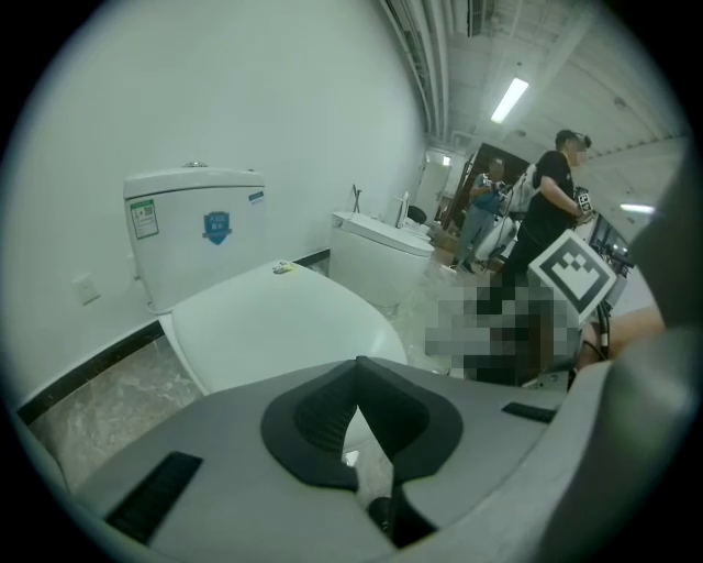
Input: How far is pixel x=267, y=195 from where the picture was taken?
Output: In this image, the depth of pixel x=267, y=195 is roughly 778 millimetres.
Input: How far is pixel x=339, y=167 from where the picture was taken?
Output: In this image, the depth of pixel x=339, y=167 is roughly 1194 millimetres.
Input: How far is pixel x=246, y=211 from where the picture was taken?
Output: In this image, the depth of pixel x=246, y=211 is roughly 357 millimetres.
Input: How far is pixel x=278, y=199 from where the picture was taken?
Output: In this image, the depth of pixel x=278, y=199 is roughly 852 millimetres.
